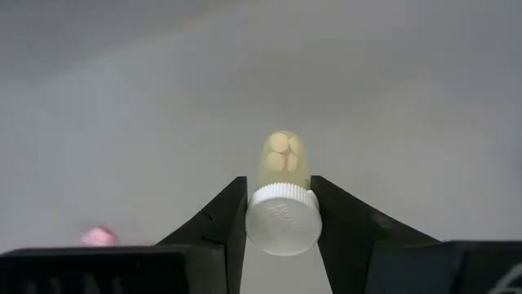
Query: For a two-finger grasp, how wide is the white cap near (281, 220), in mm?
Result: 24 mm
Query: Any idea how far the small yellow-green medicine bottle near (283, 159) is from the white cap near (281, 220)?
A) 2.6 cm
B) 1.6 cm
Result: A
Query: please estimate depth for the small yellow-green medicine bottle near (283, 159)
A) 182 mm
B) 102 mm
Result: B
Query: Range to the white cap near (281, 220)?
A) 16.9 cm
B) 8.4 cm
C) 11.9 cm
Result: B
